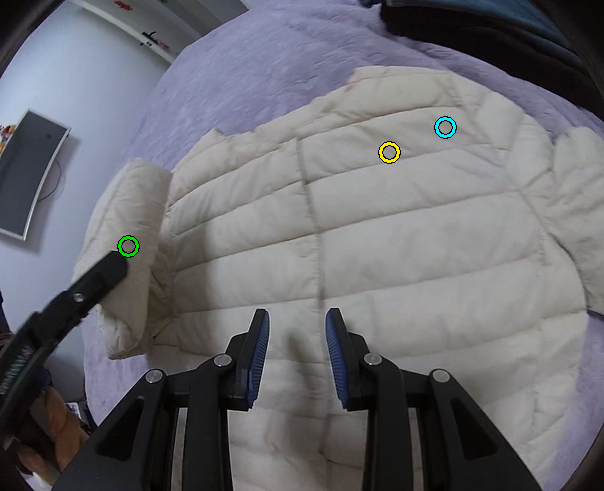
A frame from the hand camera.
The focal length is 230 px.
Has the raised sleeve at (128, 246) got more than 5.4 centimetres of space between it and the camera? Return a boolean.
true

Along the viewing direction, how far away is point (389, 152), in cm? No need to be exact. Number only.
13

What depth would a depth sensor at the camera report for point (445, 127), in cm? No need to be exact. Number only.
11

